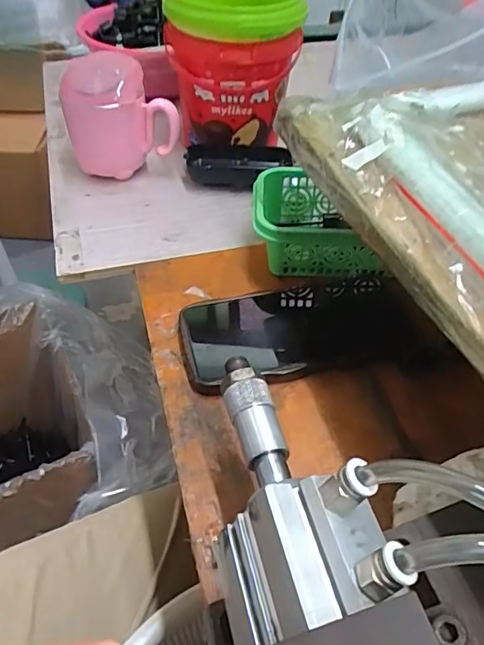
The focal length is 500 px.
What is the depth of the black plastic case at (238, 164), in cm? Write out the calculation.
Opposite edges: (185, 162), (292, 165)
Real span ≈ 11.2 cm
Span in the image = √((292 − 185)² + (165 − 162)²) = 107 px
Depth = focal length × real span / span in the image = 500 × 11.2 / 107 = 52.3 cm
